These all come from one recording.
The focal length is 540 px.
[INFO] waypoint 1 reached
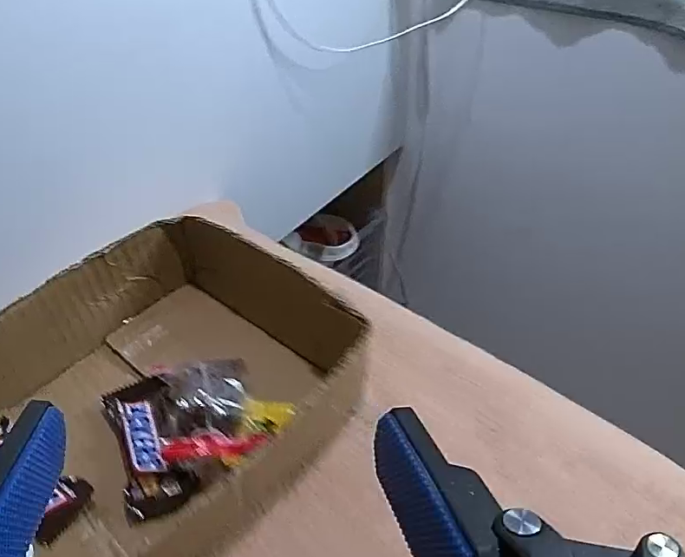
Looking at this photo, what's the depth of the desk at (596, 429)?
297 mm
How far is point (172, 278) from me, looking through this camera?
362 mm
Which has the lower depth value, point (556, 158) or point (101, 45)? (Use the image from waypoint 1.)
point (101, 45)
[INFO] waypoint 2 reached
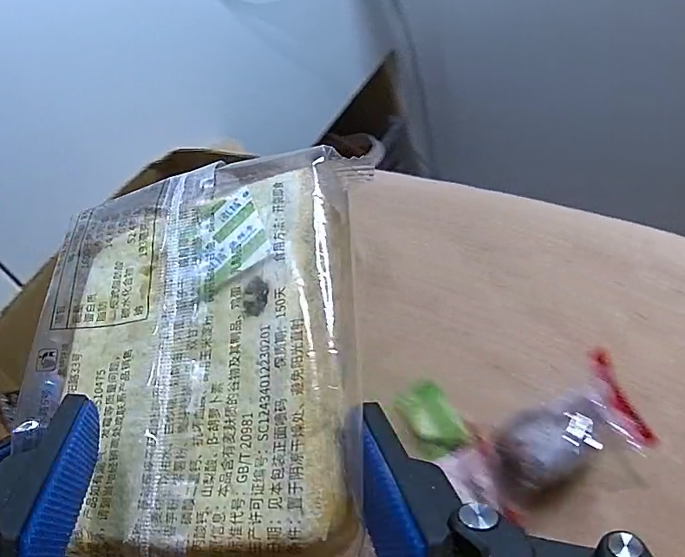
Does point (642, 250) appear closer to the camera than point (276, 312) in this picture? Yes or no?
no
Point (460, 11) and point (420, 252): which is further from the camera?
point (460, 11)
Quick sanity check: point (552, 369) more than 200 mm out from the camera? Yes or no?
yes
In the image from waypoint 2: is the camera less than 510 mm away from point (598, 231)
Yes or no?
yes
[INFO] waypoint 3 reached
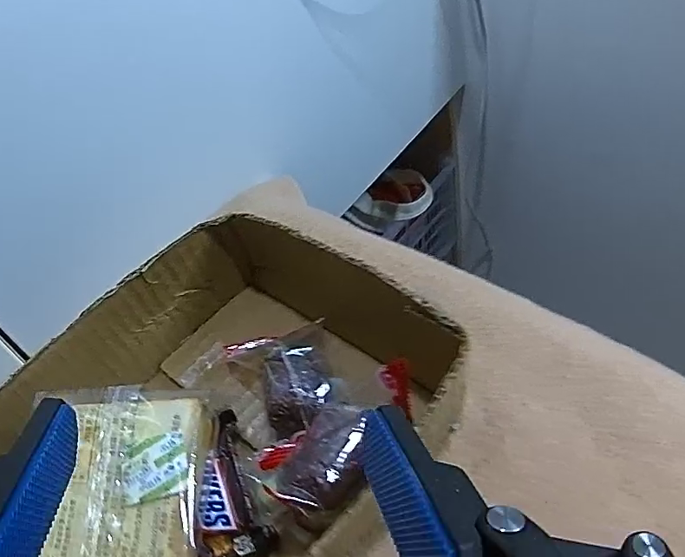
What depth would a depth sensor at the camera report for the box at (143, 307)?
283 mm
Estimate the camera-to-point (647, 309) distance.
731 mm
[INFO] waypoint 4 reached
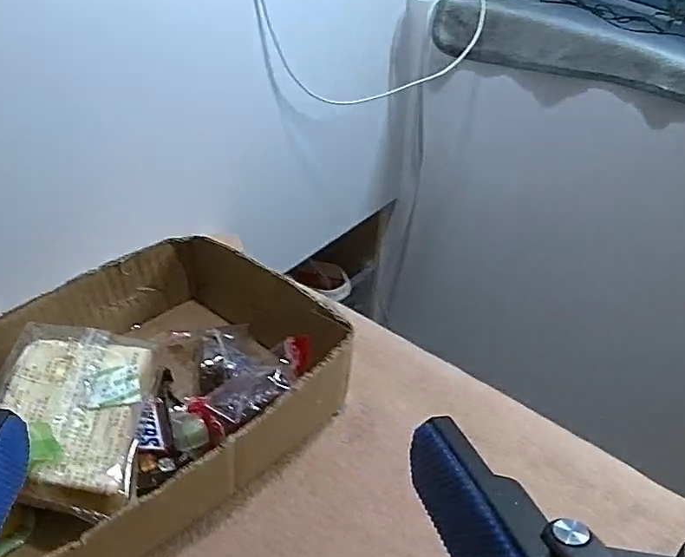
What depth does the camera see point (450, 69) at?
698 mm
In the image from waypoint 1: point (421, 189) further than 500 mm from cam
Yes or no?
yes
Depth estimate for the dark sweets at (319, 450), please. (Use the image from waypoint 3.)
217 mm
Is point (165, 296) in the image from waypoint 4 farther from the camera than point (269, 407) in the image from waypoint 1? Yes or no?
yes
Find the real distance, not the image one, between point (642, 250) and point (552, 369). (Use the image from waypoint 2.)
93 mm
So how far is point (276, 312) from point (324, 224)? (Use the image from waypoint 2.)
27 mm
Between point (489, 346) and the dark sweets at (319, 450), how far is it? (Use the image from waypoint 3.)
115 mm
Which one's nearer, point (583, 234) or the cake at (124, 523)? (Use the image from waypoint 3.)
the cake at (124, 523)
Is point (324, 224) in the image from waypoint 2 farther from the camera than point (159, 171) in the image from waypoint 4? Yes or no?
no
